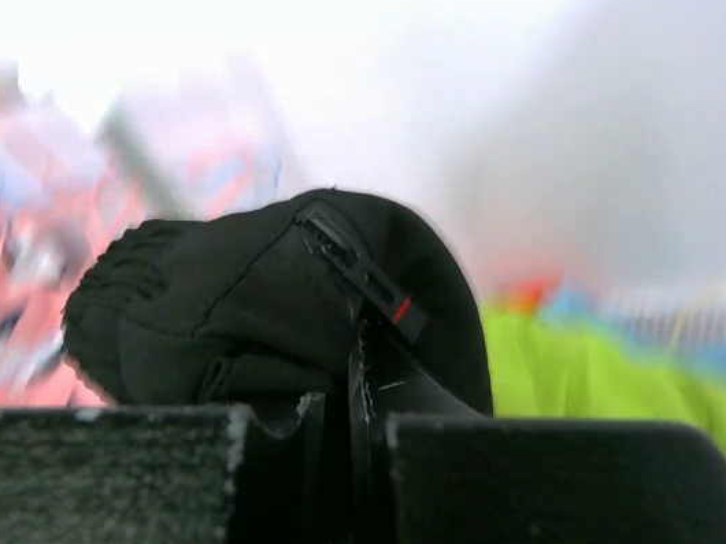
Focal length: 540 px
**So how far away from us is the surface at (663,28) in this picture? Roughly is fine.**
Around 0.39 m.

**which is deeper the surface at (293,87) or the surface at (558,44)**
The surface at (293,87).

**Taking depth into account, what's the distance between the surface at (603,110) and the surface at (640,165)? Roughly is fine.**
Around 0.07 m.

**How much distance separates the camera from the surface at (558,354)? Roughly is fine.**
Around 0.46 m.

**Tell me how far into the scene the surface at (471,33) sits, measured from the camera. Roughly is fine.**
Around 0.42 m.

